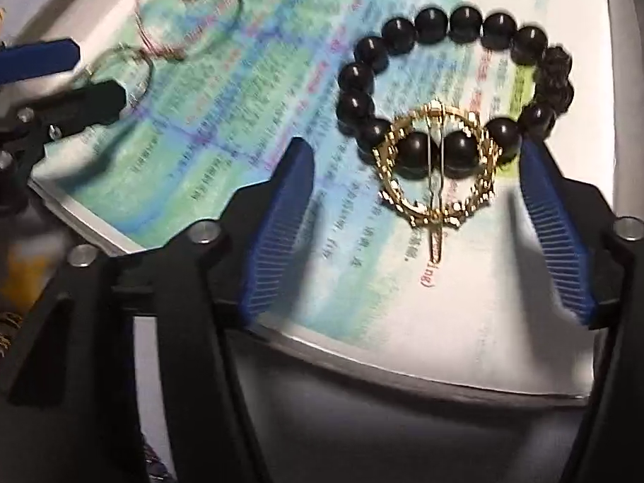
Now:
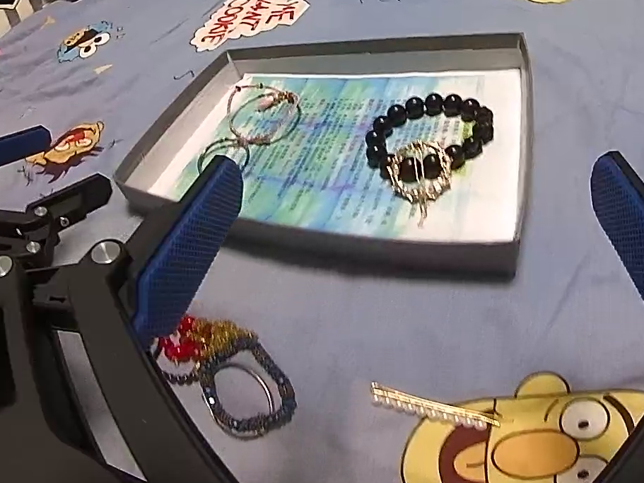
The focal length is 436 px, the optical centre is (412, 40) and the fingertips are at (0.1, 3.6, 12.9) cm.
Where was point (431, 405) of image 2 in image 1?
out of view
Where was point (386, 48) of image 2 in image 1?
out of view
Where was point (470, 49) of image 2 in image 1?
out of view
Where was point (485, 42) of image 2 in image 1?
out of view
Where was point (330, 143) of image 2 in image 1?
[278, 71]
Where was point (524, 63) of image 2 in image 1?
out of view
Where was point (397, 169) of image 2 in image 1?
[392, 154]
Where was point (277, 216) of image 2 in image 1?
[171, 208]
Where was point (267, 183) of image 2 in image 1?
[167, 136]
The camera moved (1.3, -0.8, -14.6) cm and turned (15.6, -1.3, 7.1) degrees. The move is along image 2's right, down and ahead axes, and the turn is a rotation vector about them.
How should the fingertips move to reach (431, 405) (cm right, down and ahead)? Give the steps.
Same point in image 1: out of view, so can't triangulate
Depth by eye ≈ 14.9 cm
Right of the camera ≈ 0.9 cm
Down from the camera ≈ 16.9 cm
From the fingertips = (right, down, depth) - fingertips = (0.9, 16.9, 14.9) - (0.1, 3.6, 12.9) = (0.8, 13.3, 2.0) cm
Is that point where the fingertips would close? no
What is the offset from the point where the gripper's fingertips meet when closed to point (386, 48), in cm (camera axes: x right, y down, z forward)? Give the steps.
Same point in image 1: out of view, so can't triangulate
Depth by eye ≈ 37.3 cm
Right of the camera = (x - centre x) · depth / focal length = (386 - 412) · 37.3 / 436 = -2.2 cm
Down from the camera = (y - centre y) · depth / focal length = (48 - 40) · 37.3 / 436 = 0.7 cm
From the fingertips = (right, down, depth) - fingertips = (-2.2, 0.7, 37.3) - (0.1, 3.6, 12.9) = (-2.3, -2.9, 24.4) cm
Is that point where the fingertips would close? no
